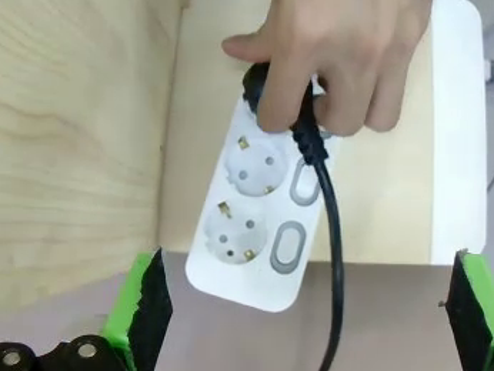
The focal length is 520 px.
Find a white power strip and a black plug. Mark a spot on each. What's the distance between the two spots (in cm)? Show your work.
White power strip: at (249, 254), depth ≈ 29.7 cm
Black plug: at (306, 133), depth ≈ 28.1 cm
Difference in the image plane ≈ 7.9 cm
Depth difference = 29.7 - 28.1 = 1.6 cm
Distance = sqrt(difference in the image plane^2 + depth difference^2) = sqrt(7.9^2 + 1.6^2) = 8.1 cm
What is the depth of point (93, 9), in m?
0.192
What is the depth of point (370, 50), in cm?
24.2
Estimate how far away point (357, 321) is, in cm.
38.0
